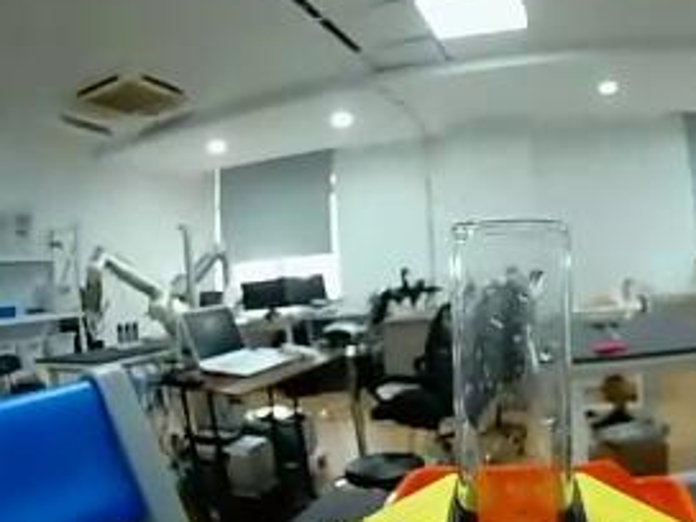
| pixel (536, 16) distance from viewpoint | 3.0 m |
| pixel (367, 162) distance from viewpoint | 5.7 m |
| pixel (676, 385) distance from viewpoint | 3.5 m |
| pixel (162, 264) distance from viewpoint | 5.7 m |
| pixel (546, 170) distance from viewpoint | 4.9 m |
